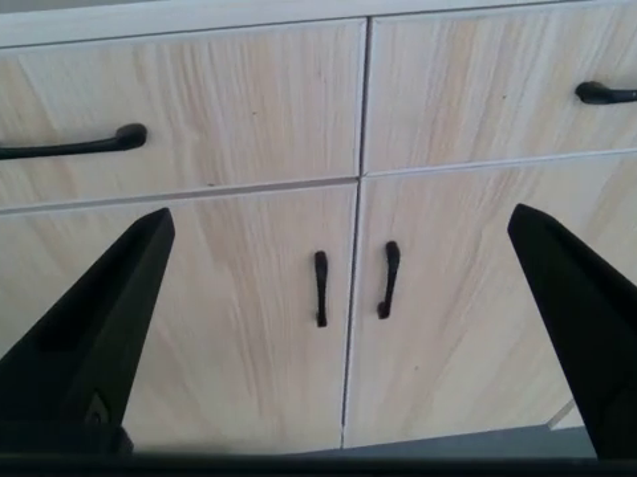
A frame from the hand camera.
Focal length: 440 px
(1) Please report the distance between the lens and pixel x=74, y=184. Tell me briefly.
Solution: 12.0 inches from the camera.
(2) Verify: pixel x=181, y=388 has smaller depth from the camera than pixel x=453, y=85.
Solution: nope
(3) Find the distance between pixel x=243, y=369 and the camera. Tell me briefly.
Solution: About 23.4 inches.
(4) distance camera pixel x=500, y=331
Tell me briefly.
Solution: It's roughly 24.6 inches from the lens.
